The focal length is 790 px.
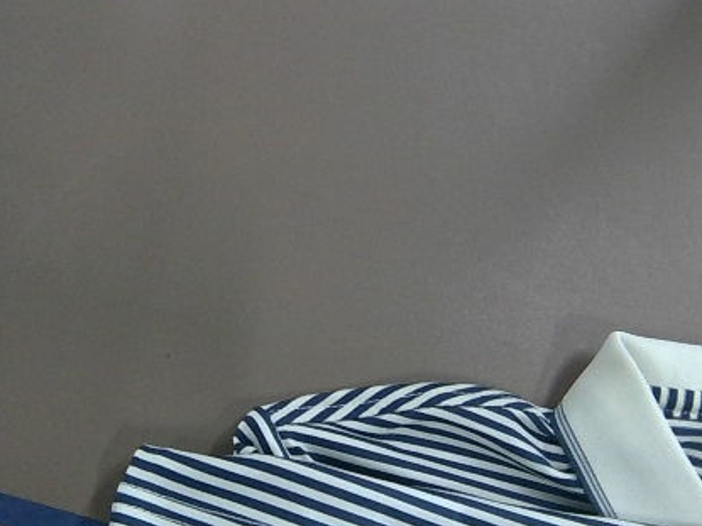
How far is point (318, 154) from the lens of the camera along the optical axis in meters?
0.325

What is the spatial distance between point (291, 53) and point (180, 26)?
0.048 metres

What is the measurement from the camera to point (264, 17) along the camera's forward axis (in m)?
0.341

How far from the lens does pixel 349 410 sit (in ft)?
0.958

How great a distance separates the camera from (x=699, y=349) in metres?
0.329

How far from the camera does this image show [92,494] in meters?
0.260

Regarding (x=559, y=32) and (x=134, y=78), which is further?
(x=559, y=32)

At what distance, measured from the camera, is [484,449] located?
296 mm

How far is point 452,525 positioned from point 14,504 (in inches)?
5.86

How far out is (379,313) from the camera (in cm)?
30.9

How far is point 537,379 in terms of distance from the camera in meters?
0.317

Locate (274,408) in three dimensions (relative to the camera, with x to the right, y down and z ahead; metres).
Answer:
(-0.027, 0.053, 0.282)

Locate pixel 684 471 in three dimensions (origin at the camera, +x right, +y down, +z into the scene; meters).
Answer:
(0.123, 0.077, 0.301)

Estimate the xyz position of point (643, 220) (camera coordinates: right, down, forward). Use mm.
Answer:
(127, -18, 355)

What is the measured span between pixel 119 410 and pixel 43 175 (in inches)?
3.74

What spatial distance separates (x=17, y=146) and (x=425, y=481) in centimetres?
19.8

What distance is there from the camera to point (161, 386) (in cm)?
27.8

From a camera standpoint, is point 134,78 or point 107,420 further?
point 134,78

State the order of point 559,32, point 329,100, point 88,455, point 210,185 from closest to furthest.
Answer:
1. point 88,455
2. point 210,185
3. point 329,100
4. point 559,32

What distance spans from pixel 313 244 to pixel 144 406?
0.297 ft

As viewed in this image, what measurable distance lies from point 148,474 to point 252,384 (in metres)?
0.049

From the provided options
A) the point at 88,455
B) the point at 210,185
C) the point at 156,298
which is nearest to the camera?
the point at 88,455
